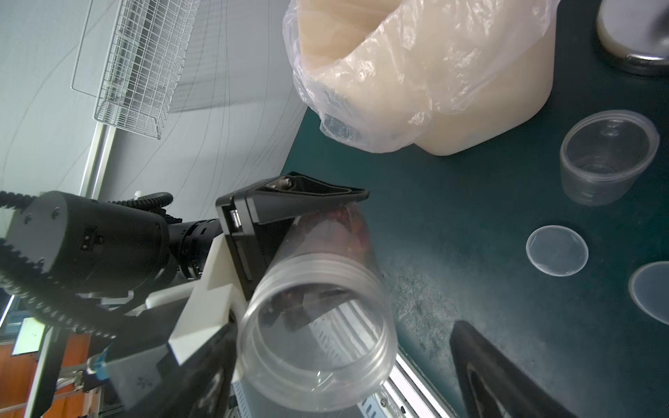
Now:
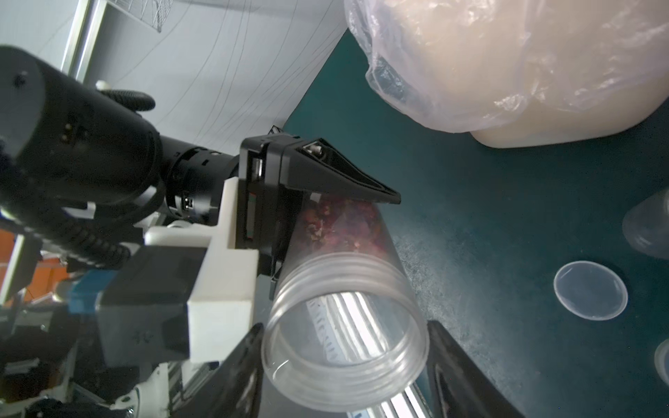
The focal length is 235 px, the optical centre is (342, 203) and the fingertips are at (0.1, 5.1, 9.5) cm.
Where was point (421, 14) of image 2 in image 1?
[334, 81]
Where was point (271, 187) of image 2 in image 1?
[249, 229]
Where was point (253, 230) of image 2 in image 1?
[250, 271]
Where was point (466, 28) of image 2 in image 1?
[362, 82]
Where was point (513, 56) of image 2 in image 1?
[401, 90]
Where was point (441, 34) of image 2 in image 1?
[350, 89]
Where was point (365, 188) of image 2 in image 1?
[331, 197]
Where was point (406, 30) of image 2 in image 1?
[329, 93]
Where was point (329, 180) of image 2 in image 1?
[296, 203]
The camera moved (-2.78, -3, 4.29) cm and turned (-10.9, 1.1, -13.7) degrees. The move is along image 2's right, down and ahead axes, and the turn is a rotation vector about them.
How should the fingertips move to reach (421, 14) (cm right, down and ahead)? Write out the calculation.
Same point in image 1: (334, 81)
Lens distortion: small
Corrected for the turn = (334, 81) rotated by (10.9, -1.1, 13.7) degrees = (367, 19)
Parallax in x = 367 - 421 = -54 px
Pixels from centre = 367 - 342 = 25 px
Depth = (focal length * move right - pixels from centre * move ahead) / parallax = (235 * (-2.78) - 25 * 4.29) / (-54) = (-653.3 - 107.25) / (-54) = -760.55 / (-54) = 14.1 cm
Right of the camera ≈ 4.7 cm
Down from the camera ≈ -10.6 cm
From the fingertips = (right, down, depth) - fingertips = (4.7, -10.6, 14.1) - (0.1, 5.1, 9.5) = (4.6, -15.7, 4.6) cm
Would the fingertips close on that exact spot? no
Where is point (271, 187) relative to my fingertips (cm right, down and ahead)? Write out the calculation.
Same point in image 1: (249, 229)
Lens distortion: small, but non-square pixels can throw off triangulation
Depth by eye ≈ 13.8 cm
Right of the camera = (x - centre x) * depth / focal length = (271 - 342) * 13.8 / 235 = -4.2 cm
Down from the camera = (y - centre y) * depth / focal length = (187 - 203) * 13.8 / 235 = -0.9 cm
From the fingertips = (right, down, depth) - fingertips = (-4.2, -0.9, 13.8) - (0.1, 5.1, 9.5) = (-4.3, -6.0, 4.3) cm
Would the fingertips close on that exact spot? no
